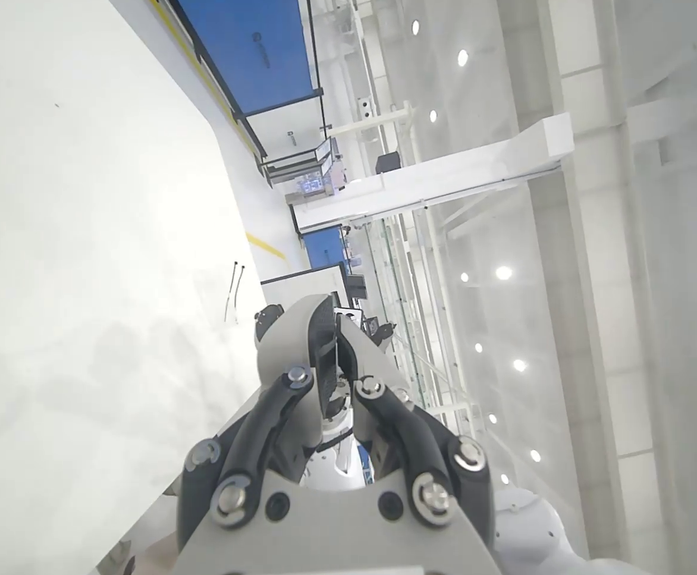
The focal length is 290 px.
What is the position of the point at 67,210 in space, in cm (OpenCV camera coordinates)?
(-23.5, -6.4, 21.7)

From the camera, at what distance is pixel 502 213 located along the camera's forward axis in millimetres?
3578

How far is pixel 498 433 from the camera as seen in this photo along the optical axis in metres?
4.195

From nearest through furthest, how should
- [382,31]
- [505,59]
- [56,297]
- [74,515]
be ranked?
[74,515] < [56,297] < [505,59] < [382,31]

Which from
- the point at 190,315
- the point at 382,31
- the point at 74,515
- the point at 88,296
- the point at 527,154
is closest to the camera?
the point at 74,515

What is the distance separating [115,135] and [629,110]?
139.57 inches

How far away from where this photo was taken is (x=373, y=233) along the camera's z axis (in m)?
5.364

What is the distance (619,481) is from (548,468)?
1.009 meters

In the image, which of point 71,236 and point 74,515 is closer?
point 74,515

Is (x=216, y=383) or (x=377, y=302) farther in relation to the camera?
(x=377, y=302)

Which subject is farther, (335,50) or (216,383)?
(335,50)

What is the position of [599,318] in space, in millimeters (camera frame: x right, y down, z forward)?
(2280, 284, 2501)

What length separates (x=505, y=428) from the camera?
403.0 centimetres

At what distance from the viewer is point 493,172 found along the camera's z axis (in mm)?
3154

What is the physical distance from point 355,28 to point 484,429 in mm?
7001

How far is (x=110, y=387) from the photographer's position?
7.96 inches

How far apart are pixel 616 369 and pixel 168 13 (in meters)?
4.351

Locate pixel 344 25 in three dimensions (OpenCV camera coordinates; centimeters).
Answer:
(-8.1, -424.4, 477.9)

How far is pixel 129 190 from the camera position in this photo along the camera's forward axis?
30.1 cm

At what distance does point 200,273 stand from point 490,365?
182.30 inches

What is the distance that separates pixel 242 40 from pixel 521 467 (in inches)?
227.65

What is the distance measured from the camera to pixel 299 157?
3.613 metres

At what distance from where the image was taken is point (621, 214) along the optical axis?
2.484 m
